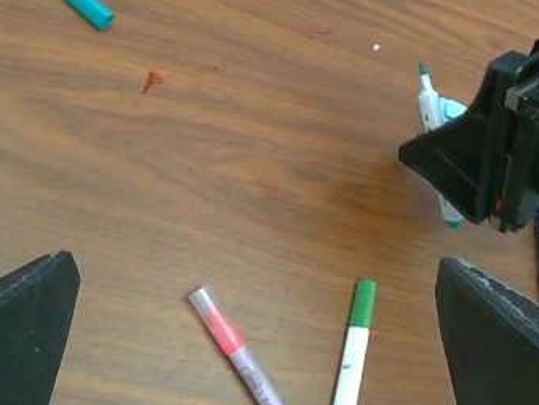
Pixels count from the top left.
Question: hmm, the green cap at pixel x=365, y=296... left of my hand or right? Reply in plain English.
Answer: For alignment with the green cap at pixel x=365, y=296, the direction of travel is right.

Question: Should the jaws be shifted right to match up with the pen at pixel x=231, y=341? Return a boolean.
Answer: false

Question: How far from the camera would you say the pen at pixel x=231, y=341 is? A rough figure will do. Reply in plain English.
Answer: From the viewpoint of this photo, the pen at pixel x=231, y=341 is 336 millimeters away.

Question: Please tell me the depth of the green cap at pixel x=365, y=296 as seen from the camera. A rough figure will do. Reply in plain English.
Answer: In camera coordinates, the green cap at pixel x=365, y=296 has a depth of 382 millimeters.

